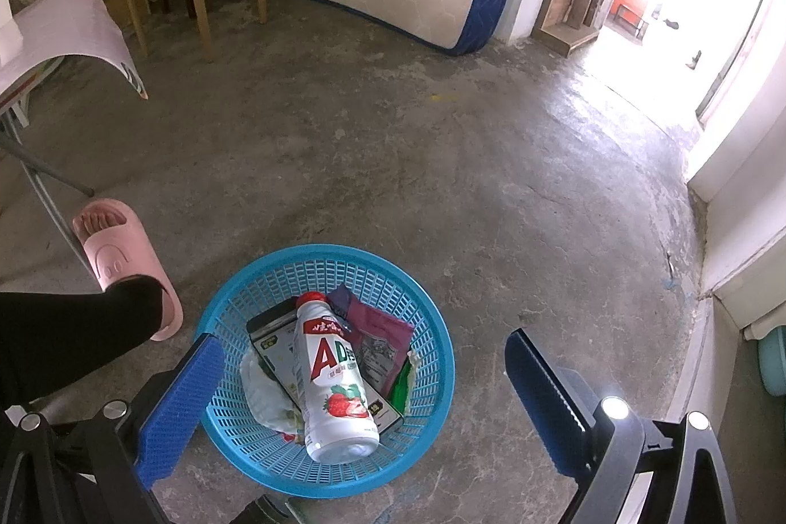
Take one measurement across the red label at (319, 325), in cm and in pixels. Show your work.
Actual span ≈ 4.0 cm
Edge pixels: (303, 325), (341, 327)
Span in the image = √((341 − 303)² + (327 − 325)²) = 38 px
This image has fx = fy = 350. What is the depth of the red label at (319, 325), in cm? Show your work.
Distance from the camera = focal length × actual span / span in the image = 350 × 4.0 / 38 = 36.8 cm
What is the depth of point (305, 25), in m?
1.10
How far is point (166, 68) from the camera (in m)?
0.95
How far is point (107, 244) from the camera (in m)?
0.42
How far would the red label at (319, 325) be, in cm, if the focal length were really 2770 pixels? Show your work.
Distance from the camera = focal length × actual span / span in the image = 2770 × 4.0 / 38 = 291.6 cm
